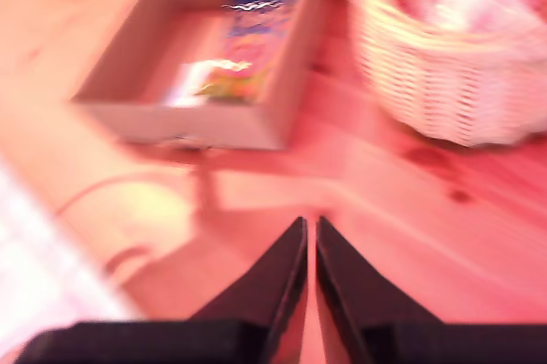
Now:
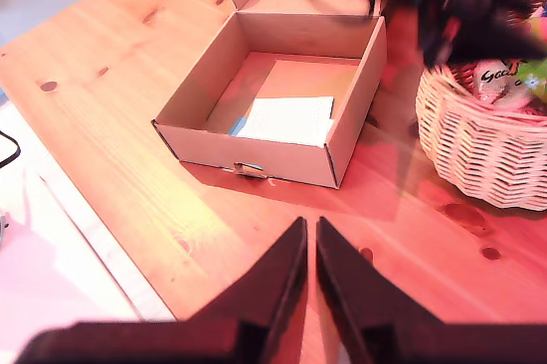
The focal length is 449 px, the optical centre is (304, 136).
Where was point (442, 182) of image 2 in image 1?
[402, 127]
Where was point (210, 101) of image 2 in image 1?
[144, 72]
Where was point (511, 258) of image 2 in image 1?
[483, 199]
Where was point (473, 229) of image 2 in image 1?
[439, 173]
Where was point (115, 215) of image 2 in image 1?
[51, 209]
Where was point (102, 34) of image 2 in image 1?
[28, 15]
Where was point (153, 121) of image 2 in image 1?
[73, 100]
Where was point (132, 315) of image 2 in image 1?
[74, 317]
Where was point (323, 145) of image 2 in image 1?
[262, 102]
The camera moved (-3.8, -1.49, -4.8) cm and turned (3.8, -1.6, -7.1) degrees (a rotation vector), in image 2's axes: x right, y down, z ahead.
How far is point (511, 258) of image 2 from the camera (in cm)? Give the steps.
Same point in image 1: (483, 199)
Lens distortion: small
Corrected for the turn = (483, 199) rotated by (-3.8, 1.6, 7.1) degrees = (489, 254)
Shift in x = 489 - 511 = -22 px
Pixels from centre = 489 - 304 = 185 px
Depth = (focal length * move right - pixels from centre * move ahead) / shift = (449 * (-3.8) - 185 * (-4.8)) / (-22) = (-1706.2 - (-888)) / (-22) = -818.2 / (-22) = 37.2 cm
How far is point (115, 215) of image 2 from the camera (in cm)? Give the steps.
Same point in image 1: (51, 209)
Lens distortion: small
Corrected for the turn = (51, 209) rotated by (-3.8, 1.6, 7.1) degrees = (56, 207)
Shift in x = 56 - 115 = -59 px
Pixels from centre = 56 - 304 = -248 px
Depth = (focal length * move right - pixels from centre * move ahead) / shift = (449 * (-3.8) - (-248) * (-4.8)) / (-59) = (-1706.2 - 1190.4) / (-59) = -2896.6 / (-59) = 49.1 cm
